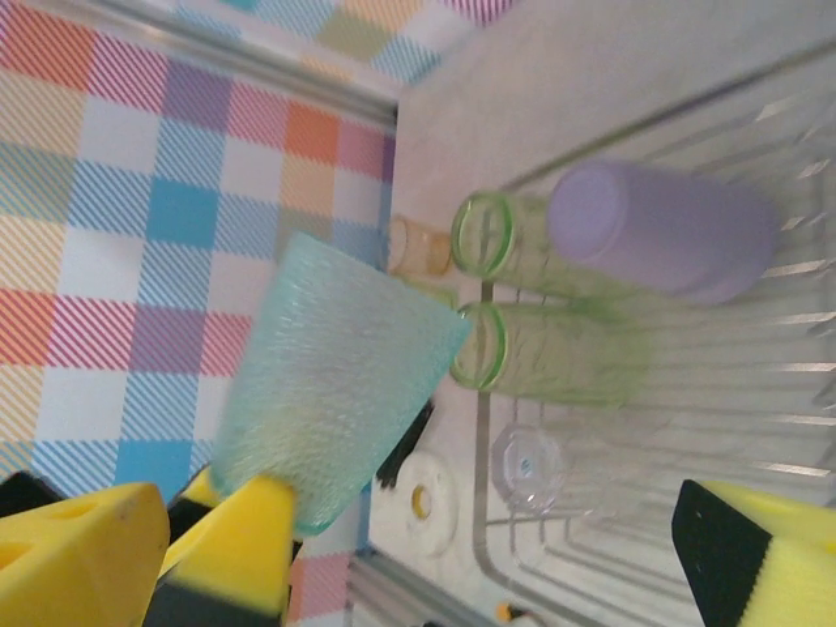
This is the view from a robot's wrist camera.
A tray lid slides in from the camera's right side. Which is hidden first: the teal cup at column 333, row 372 or the lilac cup at column 666, row 229?

The lilac cup.

When pixel columns are numbered from the right, which object has the smaller column index, the teal cup at column 333, row 372 or the lilac cup at column 666, row 229?

The lilac cup.

In a camera coordinate system whose z axis points into the scene, would the teal cup at column 333, row 372 sit at a higher z than the lilac cup at column 666, row 229?

No.

Suppose the rack at column 732, row 393 gets bumped rightward in the photo. Does that move it toward the centre?

No.

After mirroring the image left-to-right, which would appear higher, the lilac cup at column 666, row 229 or the teal cup at column 333, row 372?

The lilac cup.

